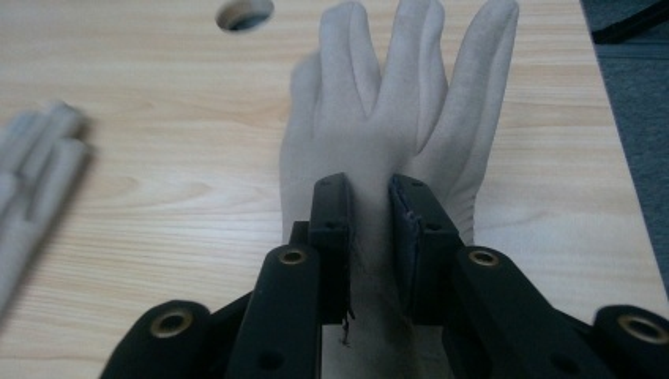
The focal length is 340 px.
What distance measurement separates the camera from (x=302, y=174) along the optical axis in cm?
13.6

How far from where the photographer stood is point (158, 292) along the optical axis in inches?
6.90

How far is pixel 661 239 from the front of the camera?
691 millimetres

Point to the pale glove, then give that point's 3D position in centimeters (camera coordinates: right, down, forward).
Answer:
(395, 119), at (2.3, -2.6, 12.7)

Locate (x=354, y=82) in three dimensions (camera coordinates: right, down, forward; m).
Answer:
(0.009, -0.046, 0.149)

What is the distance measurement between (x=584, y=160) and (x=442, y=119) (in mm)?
111

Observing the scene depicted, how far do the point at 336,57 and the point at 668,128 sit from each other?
1.024m

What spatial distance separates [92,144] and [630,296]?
1.032 feet

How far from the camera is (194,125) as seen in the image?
229 mm

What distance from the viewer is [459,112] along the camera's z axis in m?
0.116

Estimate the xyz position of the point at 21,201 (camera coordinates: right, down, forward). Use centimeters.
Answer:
(-17.8, 0.7, 19.4)

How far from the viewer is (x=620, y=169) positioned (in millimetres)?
174

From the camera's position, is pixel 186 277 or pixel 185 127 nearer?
pixel 186 277

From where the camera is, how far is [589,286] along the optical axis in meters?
0.149

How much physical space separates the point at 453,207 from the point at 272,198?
0.341 ft

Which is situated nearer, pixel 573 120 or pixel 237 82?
pixel 573 120

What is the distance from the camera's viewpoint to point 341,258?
0.075 meters
